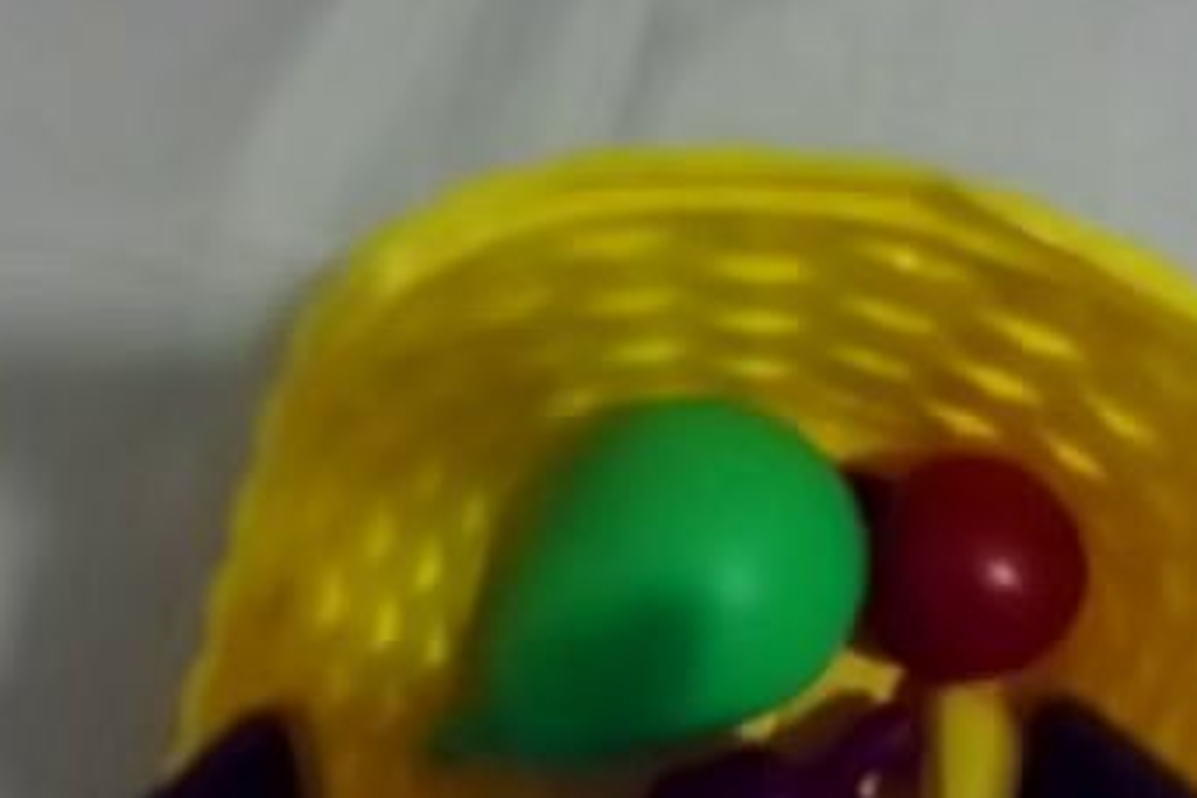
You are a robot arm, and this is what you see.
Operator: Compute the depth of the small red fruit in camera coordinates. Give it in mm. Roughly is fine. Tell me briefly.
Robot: 276 millimetres or so.
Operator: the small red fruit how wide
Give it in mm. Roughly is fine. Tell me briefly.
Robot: 48 millimetres or so.
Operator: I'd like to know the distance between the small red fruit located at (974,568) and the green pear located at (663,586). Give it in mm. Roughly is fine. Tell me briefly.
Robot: Roughly 66 millimetres.
